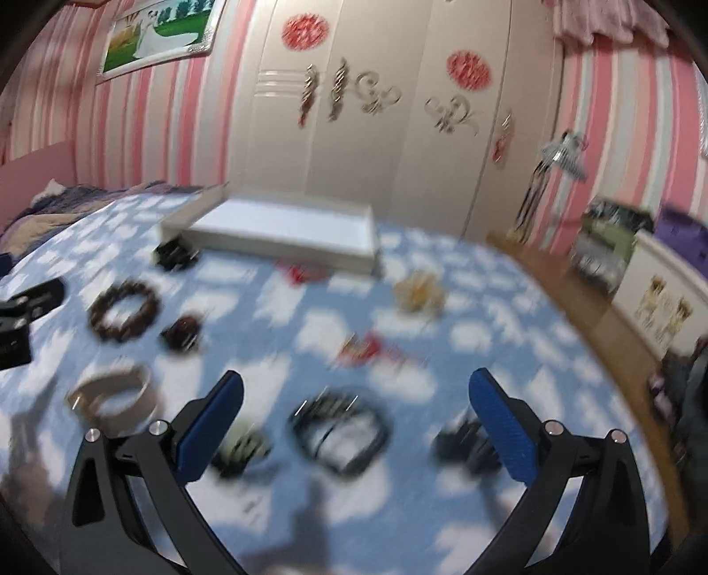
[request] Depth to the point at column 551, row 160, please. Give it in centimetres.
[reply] Around 60.0 centimetres.
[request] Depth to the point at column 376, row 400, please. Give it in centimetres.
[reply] Around 20.6 centimetres.
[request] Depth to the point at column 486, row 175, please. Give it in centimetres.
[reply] Around 112.7 centimetres.
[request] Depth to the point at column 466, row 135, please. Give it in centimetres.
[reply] Around 103.5 centimetres.
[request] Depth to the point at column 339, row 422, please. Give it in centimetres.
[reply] Around 18.2 centimetres.
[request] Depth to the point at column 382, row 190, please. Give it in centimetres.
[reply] Around 119.5 centimetres.
